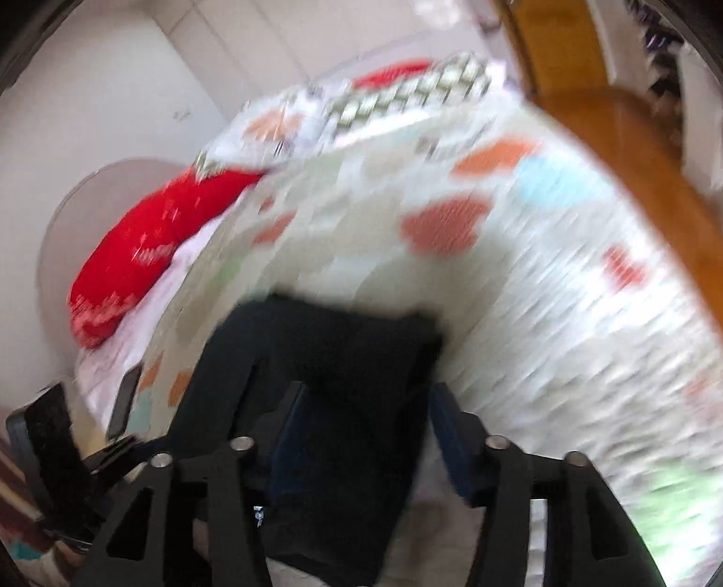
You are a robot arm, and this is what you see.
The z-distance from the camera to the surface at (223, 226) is 24.7 in.
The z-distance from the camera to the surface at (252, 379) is 7.6 in.
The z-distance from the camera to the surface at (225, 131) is 28.6 in.
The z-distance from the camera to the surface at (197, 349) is 13.1 in.
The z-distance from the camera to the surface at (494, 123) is 13.9 in.
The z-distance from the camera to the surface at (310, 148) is 27.3 in.
